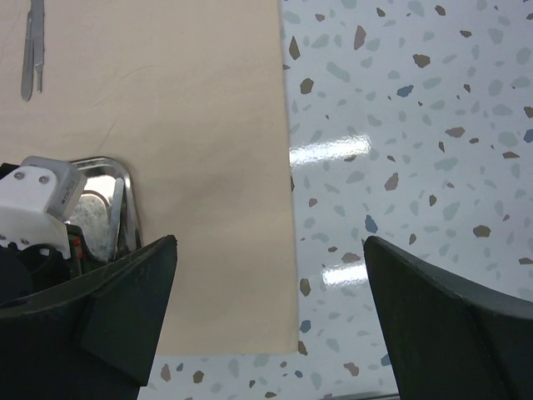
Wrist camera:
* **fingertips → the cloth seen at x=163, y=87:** 0.302 metres
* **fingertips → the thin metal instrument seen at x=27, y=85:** 0.407 metres
